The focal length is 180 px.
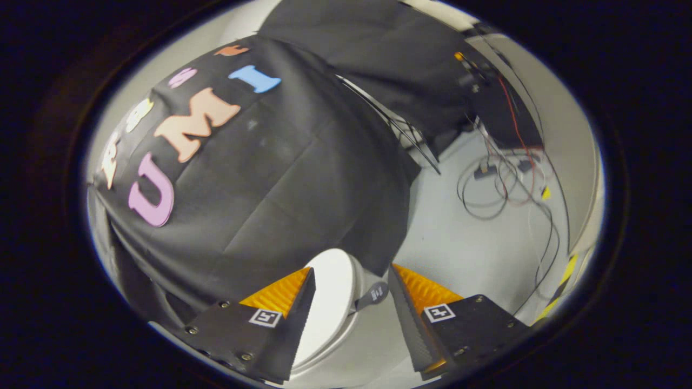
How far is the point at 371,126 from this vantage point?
2.923 feet

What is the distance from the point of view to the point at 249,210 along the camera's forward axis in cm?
65.1

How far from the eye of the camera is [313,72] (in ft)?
2.410

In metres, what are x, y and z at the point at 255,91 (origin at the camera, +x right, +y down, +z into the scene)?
(-0.468, -0.623, 0.610)

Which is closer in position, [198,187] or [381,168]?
[198,187]

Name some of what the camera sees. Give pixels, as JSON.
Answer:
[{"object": "white toilet lid", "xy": [330, 302]}]

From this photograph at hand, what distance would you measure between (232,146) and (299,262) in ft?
2.173

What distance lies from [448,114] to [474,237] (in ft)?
2.479

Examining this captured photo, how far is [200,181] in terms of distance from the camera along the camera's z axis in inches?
21.62

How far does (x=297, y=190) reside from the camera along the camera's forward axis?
722mm

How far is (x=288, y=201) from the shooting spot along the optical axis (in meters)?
0.711

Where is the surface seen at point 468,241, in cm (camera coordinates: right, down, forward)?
(44.1, 17.1, 54.5)

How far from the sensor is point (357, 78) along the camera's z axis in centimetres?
79.6

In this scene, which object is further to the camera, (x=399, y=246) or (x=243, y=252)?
(x=399, y=246)

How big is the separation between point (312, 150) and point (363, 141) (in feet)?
0.871

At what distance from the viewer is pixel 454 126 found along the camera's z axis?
0.832 meters

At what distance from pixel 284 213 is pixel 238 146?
1.297 feet

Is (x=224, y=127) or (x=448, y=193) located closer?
(x=224, y=127)
